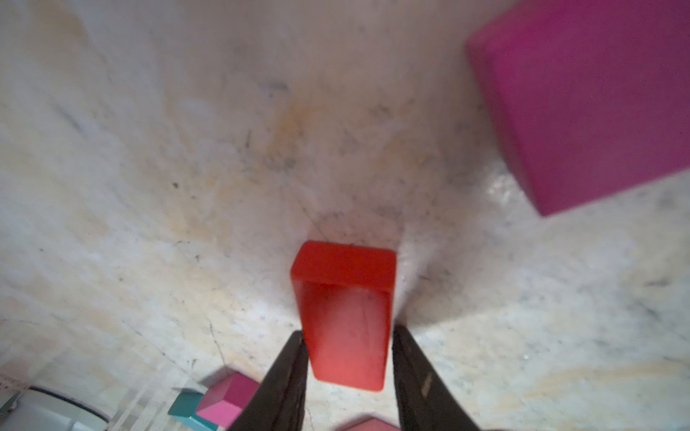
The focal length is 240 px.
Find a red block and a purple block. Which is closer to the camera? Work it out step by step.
Red block: pixel (343, 277), depth ≈ 7.1 cm
Purple block: pixel (228, 395), depth ≈ 14.6 cm
Compare the depths: 7.1 < 14.6
Closer to the camera: red block
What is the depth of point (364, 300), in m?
0.07
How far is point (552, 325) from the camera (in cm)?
8.0
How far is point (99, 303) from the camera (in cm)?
14.1
